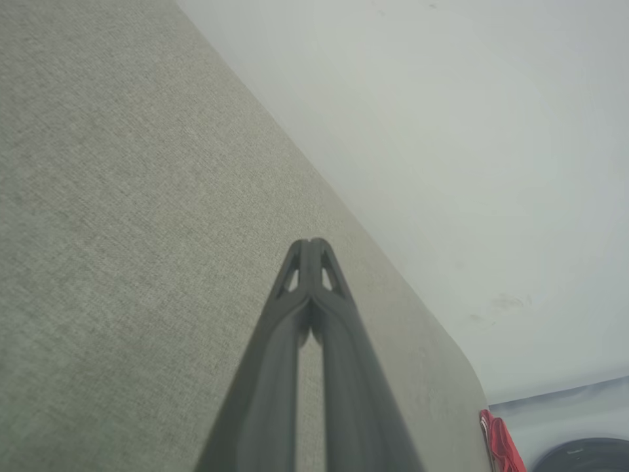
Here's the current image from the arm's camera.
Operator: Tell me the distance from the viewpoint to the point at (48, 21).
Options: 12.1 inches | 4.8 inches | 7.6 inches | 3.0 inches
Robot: 7.6 inches
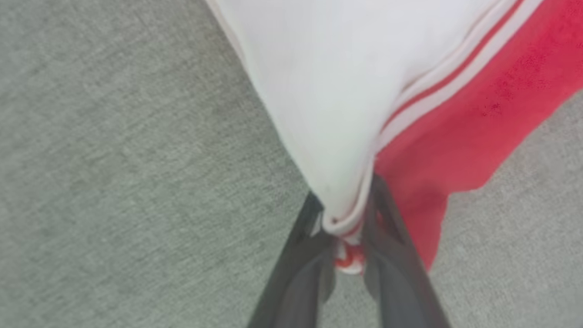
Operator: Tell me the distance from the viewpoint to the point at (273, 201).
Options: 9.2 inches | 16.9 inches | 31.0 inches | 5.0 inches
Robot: 5.0 inches
